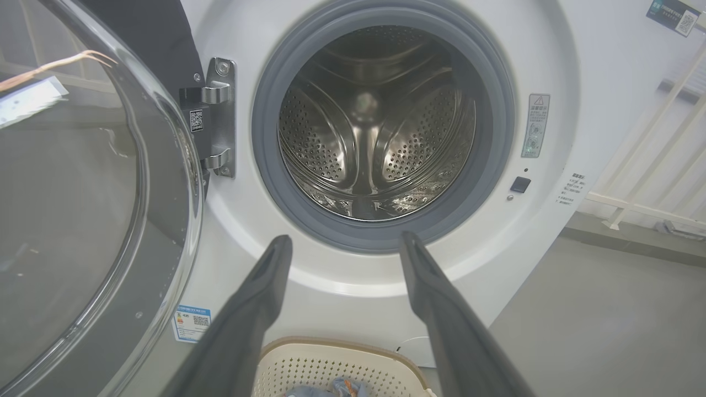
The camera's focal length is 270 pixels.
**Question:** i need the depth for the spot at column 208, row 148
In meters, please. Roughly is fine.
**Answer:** 0.29 m

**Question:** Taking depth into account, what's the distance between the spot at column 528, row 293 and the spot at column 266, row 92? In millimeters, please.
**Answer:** 970 mm

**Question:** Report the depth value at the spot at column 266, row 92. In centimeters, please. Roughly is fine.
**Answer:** 29 cm

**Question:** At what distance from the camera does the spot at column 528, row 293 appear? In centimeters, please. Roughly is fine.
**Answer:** 86 cm

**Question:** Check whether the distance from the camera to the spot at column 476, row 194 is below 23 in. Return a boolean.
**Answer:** True

